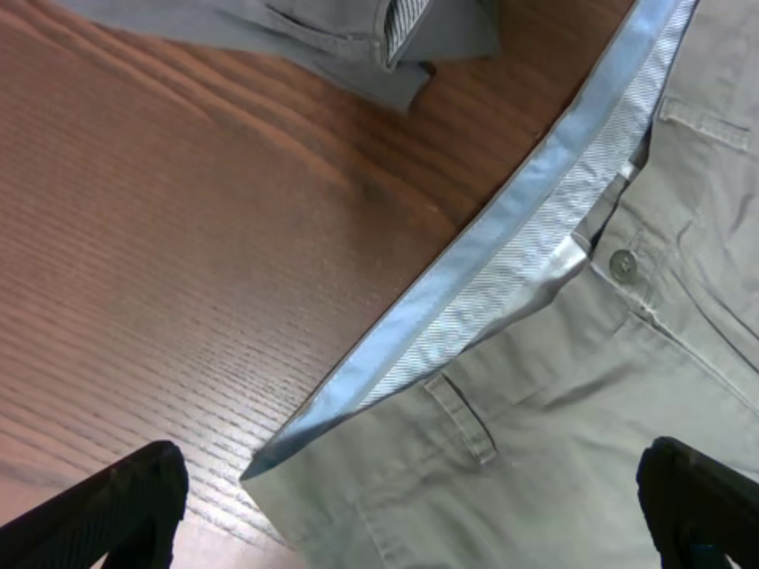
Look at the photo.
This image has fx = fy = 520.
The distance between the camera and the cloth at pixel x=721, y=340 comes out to 0.28 m.
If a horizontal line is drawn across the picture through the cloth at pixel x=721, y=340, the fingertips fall below it.
